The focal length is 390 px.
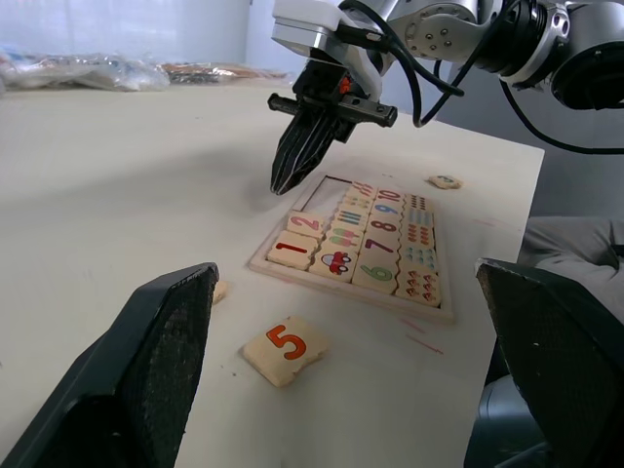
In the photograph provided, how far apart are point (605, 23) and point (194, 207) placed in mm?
332

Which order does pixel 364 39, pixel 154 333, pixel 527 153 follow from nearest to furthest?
1. pixel 154 333
2. pixel 364 39
3. pixel 527 153

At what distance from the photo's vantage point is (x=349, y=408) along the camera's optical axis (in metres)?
0.161

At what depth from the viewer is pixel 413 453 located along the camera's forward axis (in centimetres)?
14.8

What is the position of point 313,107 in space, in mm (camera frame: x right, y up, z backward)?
(-1, 95, -298)

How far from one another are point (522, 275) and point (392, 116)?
21.4cm

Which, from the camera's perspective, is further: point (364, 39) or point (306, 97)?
point (306, 97)

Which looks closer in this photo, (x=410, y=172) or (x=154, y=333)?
(x=154, y=333)

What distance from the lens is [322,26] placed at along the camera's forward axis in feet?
0.771

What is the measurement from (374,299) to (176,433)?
0.166 meters

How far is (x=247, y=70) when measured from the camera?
88.6 centimetres

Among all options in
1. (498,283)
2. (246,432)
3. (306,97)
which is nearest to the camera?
(498,283)

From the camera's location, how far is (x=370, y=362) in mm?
186

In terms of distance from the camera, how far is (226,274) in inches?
9.01

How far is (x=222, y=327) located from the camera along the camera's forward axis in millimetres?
189

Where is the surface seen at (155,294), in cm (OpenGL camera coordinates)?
(-3.0, -1.2, -7.3)

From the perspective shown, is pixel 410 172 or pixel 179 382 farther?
pixel 410 172

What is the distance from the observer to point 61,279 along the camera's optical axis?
200mm

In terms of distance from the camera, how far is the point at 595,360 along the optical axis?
0.063 meters

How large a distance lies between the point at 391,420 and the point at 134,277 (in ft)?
0.494

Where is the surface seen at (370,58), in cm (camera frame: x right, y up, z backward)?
(4.1, 12.8, -28.5)

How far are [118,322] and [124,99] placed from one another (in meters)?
0.585

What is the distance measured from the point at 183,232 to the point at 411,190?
0.250 metres
